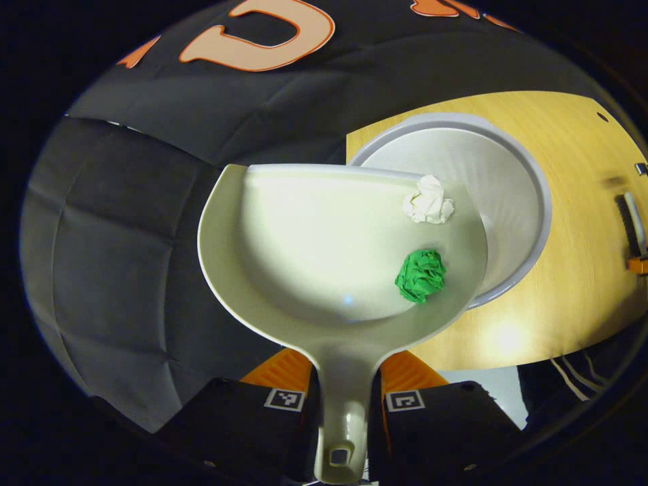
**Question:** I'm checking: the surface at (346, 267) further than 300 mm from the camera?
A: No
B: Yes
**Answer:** A

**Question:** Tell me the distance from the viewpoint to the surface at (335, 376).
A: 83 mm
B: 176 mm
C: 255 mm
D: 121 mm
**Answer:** A

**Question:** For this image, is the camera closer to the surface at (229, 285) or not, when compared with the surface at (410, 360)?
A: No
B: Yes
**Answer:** A

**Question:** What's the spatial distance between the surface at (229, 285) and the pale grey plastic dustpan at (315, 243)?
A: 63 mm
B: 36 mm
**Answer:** A

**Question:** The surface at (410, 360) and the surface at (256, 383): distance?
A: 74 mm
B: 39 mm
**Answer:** A

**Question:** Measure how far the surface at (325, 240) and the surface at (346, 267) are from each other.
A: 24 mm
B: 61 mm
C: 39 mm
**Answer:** A

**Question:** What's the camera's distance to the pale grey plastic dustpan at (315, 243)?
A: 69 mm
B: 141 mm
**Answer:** B

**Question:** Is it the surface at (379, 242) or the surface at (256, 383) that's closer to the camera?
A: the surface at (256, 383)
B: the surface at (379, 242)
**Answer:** A

